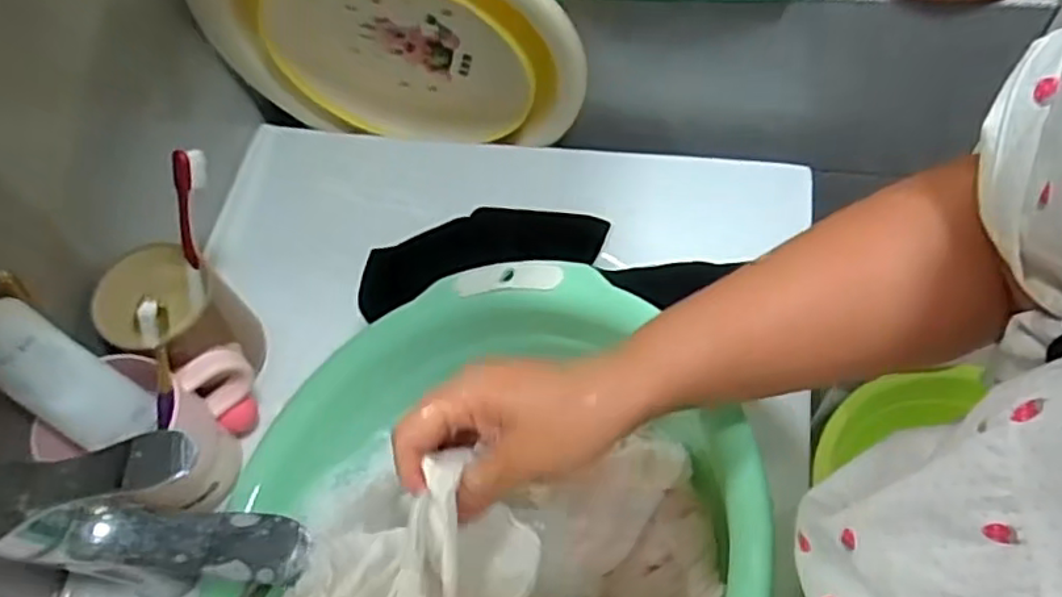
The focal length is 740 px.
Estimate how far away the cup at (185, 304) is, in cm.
51.8
